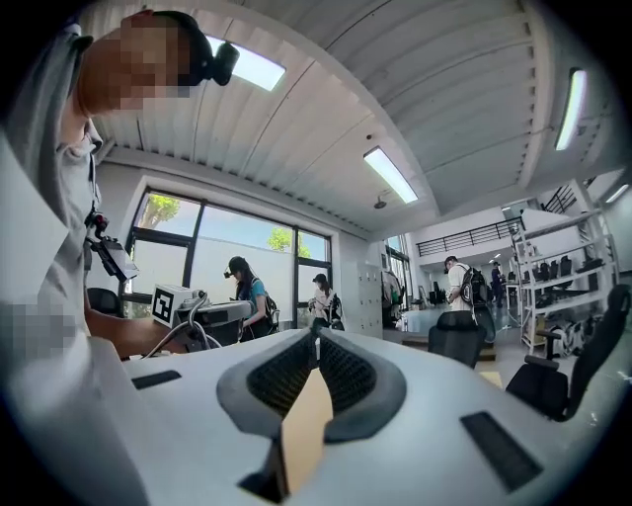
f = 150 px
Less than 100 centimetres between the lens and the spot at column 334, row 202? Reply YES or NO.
NO
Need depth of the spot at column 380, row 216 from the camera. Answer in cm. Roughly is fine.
about 311 centimetres
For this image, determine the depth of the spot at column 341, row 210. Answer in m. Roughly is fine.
about 2.90 metres
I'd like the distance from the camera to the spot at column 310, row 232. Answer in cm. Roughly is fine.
about 311 centimetres
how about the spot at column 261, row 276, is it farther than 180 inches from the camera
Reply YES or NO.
NO
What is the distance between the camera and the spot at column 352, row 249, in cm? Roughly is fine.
about 342 centimetres
